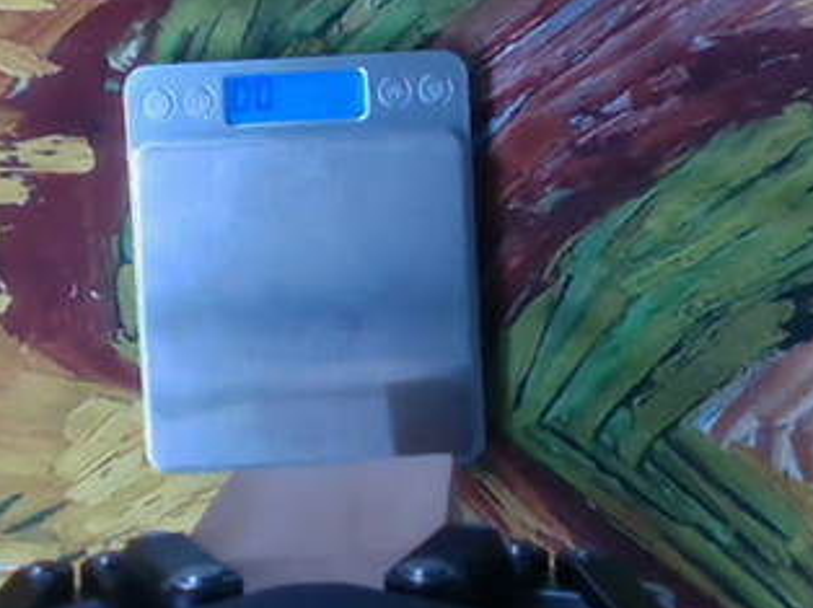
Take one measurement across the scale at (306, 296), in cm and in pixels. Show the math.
True span ~ 9.9 cm
Edge pixels: (139, 270), (475, 254)
Span in the image = sqrt((475 - 139)**2 + (270 - 254)**2) = 336 px
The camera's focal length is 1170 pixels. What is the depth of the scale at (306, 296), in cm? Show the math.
Depth = focal length * true span / span in the image = 1170 * 9.9 / 336 = 34.5 cm
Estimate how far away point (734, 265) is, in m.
0.35
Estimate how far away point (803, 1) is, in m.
0.34
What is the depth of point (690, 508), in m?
0.35
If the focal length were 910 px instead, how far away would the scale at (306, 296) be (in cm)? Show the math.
Depth = focal length * true span / span in the image = 910 * 9.9 / 336 = 26.8 cm
